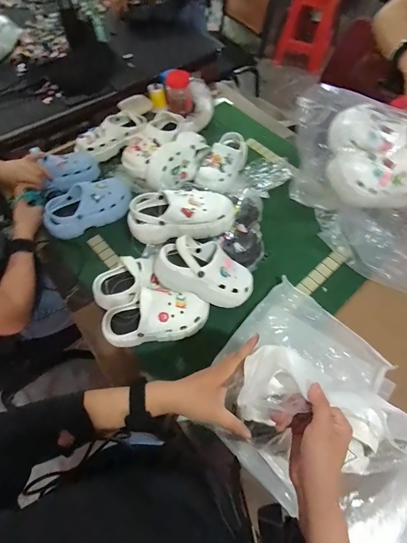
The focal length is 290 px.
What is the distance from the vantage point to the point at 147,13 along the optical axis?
1187mm

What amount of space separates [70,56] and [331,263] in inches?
44.21

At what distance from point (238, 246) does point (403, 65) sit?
0.530 meters

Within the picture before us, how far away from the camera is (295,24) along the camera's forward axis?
2015 mm

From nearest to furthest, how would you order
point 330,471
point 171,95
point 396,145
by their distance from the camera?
point 330,471 < point 396,145 < point 171,95

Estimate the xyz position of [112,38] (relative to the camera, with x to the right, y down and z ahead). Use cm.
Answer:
(-36.4, -92.8, 117.4)

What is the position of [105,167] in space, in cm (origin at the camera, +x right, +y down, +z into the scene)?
(-32.2, -34.3, 96.8)

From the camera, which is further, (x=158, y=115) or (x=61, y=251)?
(x=158, y=115)

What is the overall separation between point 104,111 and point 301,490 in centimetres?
115.8

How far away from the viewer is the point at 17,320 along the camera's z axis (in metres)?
0.712

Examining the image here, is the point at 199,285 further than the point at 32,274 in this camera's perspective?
No

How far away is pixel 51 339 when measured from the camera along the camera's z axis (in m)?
0.965

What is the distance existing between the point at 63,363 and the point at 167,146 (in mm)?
786

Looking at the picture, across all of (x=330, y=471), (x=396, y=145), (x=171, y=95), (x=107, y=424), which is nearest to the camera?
(x=330, y=471)

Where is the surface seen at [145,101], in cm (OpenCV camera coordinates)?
(-21.0, -61.3, 106.3)

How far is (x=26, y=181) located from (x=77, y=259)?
0.831 feet

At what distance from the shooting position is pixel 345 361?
646 mm

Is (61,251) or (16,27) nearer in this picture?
(61,251)

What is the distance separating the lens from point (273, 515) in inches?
14.09

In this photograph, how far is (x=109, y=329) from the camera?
2.189 ft

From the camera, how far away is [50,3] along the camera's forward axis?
1.236 metres

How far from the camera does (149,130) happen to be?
906 mm

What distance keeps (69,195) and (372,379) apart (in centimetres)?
90.1
